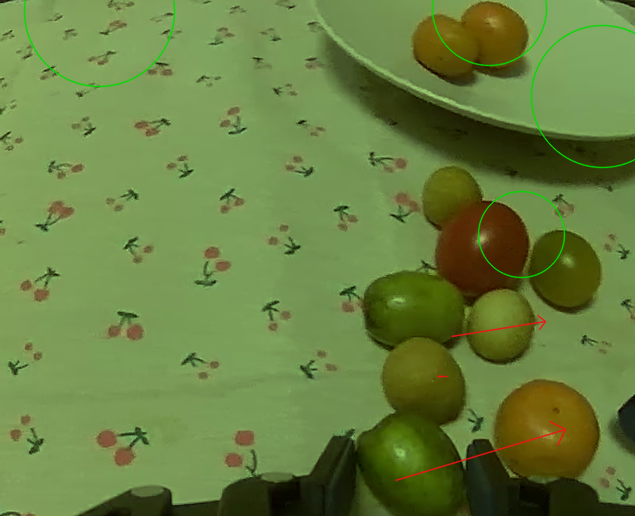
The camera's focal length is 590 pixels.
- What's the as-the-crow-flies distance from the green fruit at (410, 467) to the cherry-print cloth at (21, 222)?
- 19.0 cm
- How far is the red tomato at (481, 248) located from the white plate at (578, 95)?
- 16.2 cm
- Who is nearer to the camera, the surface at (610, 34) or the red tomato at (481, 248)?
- The red tomato at (481, 248)
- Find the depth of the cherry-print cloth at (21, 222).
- 23.5 cm
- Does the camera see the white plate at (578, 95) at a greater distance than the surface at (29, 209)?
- Yes
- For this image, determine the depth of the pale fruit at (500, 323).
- 20.4 cm
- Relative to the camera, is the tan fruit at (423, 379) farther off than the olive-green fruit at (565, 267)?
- No
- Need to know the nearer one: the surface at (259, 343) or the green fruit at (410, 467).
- The green fruit at (410, 467)
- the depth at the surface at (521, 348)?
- 20.7 cm
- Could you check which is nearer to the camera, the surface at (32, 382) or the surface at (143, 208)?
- The surface at (32, 382)
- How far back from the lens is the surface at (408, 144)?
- 28.2 cm
